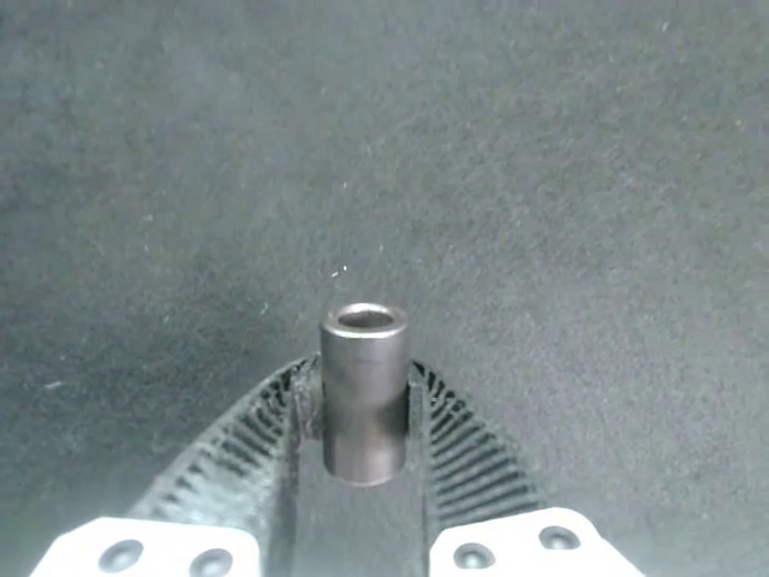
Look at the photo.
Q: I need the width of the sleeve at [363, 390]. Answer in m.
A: 0.018m
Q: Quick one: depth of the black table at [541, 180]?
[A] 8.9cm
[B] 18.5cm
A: [B]
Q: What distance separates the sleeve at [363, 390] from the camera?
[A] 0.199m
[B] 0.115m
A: [B]
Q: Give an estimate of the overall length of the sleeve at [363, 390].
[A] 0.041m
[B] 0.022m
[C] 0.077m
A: [A]
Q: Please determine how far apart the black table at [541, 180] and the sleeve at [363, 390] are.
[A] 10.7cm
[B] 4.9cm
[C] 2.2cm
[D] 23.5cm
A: [A]
